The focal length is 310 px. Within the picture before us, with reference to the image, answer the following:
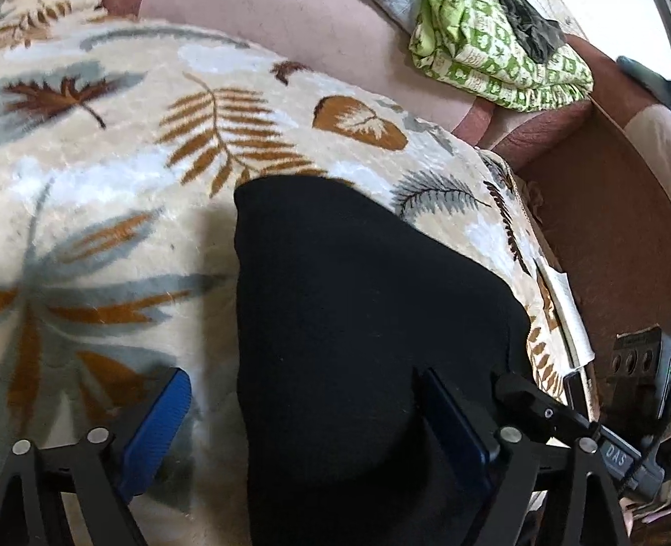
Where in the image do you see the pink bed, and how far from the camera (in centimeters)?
[296,20], 36.0 centimeters

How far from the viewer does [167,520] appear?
2.98 inches

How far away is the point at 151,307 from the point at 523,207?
67.5 cm

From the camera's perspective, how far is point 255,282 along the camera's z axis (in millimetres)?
122

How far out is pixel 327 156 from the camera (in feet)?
0.834

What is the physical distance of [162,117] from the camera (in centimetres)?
18.0

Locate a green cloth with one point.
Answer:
(485, 41)

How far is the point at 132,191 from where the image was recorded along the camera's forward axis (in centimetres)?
14.0

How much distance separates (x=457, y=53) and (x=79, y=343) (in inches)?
21.44

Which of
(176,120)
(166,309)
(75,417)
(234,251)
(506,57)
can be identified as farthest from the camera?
(506,57)

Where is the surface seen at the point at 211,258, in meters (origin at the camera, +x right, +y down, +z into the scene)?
(-0.063, -0.008, 0.149)

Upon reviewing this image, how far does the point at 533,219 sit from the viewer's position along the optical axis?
559mm

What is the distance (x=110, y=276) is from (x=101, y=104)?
15.0 centimetres

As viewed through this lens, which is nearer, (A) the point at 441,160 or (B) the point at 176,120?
(B) the point at 176,120

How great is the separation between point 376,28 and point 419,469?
0.560m

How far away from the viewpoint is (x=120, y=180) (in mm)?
138

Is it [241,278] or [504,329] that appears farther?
[504,329]

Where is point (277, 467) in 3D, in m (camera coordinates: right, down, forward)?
(-0.018, 0.065, 0.087)

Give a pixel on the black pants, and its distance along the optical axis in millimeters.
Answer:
[359, 357], 111 millimeters

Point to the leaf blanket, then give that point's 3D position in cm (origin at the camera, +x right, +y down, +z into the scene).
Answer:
(69,196), at (-13.8, -4.3, 11.5)

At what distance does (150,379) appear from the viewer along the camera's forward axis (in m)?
0.104
